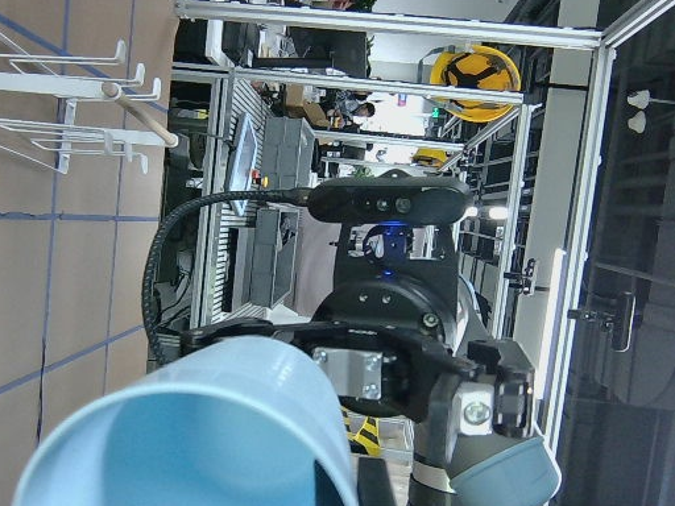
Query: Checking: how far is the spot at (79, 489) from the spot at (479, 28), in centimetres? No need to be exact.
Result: 129 centimetres
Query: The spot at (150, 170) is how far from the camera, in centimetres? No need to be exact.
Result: 128 centimetres
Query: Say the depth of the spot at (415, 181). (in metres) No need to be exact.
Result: 0.32 metres
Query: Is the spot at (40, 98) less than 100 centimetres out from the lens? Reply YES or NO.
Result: YES
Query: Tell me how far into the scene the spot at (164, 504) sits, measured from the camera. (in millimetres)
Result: 186 millimetres
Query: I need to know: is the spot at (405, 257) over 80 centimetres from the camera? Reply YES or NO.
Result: NO
